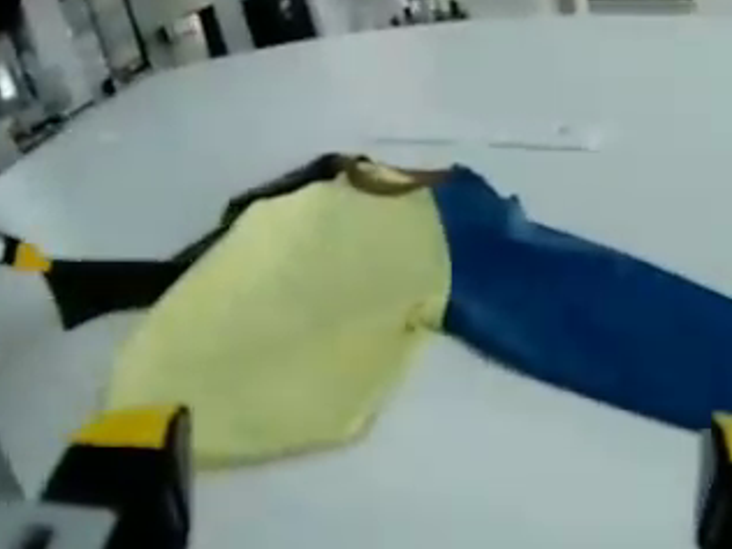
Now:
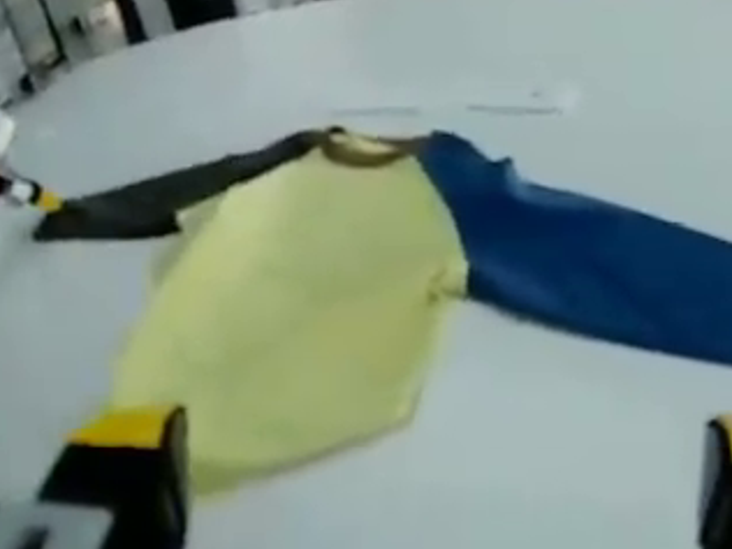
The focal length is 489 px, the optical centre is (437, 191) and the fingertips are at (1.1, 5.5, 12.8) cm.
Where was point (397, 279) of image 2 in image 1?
[381, 305]
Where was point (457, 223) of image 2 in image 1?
[451, 257]
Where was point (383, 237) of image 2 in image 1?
[382, 263]
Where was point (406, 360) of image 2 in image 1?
[371, 382]
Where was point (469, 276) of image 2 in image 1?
[446, 310]
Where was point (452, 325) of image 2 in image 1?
[424, 356]
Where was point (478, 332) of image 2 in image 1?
[449, 368]
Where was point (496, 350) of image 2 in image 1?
[457, 386]
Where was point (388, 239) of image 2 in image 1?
[385, 265]
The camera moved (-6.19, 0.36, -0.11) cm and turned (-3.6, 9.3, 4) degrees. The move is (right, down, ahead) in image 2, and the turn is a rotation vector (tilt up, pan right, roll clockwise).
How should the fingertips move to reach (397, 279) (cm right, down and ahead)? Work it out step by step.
In image 1: (381, 305)
Lens distortion: small
Corrected for the turn = (381, 305) rotated by (3.6, -9.3, -4) degrees = (307, 282)
Shift in x = 307 − 397 = -90 px
Pixels from centre = 307 − 437 = -130 px
Depth = (focal length × move right − pixels from centre × move ahead) ÷ shift = (489 × (-6.19) − (-130) × (-0.11)) ÷ (-90) = (-3026.91 − 14.3) ÷ (-90) = -3041.21 ÷ (-90) = 33.8 cm
Right of the camera = (x − centre x) × depth ÷ focal length = (397 − 437) × 33.8 ÷ 489 = -2.8 cm
Down from the camera = (y − centre y) × depth ÷ focal length = (279 − 191) × 33.8 ÷ 489 = 6.1 cm
Offset = (right, down, depth) − fingertips = (-2.8, 6.1, 33.8) − (1.1, 5.5, 12.8) = (-3.9, 0.6, 21.0) cm
Would the fingertips close on that exact spot? no
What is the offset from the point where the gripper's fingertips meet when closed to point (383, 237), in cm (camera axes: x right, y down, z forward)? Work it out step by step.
In image 1: (382, 263)
Lens distortion: small
Corrected for the turn = (382, 263) rotated by (3.6, -9.3, -4) degrees = (304, 240)
Shift in x = 304 − 383 = -79 px
Pixels from centre = 304 − 437 = -133 px
Depth = (focal length × move right − pixels from centre × move ahead) ÷ shift = (489 × (-6.19) − (-133) × (-0.11)) ÷ (-79) = (-3026.91 − 14.63) ÷ (-79) = -3041.54 ÷ (-79) = 38.5 cm
Right of the camera = (x − centre x) × depth ÷ focal length = (383 − 437) × 38.5 ÷ 489 = -4.3 cm
Down from the camera = (y − centre y) × depth ÷ focal length = (237 − 191) × 38.5 ÷ 489 = 3.6 cm
Offset = (right, down, depth) − fingertips = (-4.3, 3.6, 38.5) − (1.1, 5.5, 12.8) = (-5.4, -1.9, 25.7) cm
Would the fingertips close on that exact spot? no
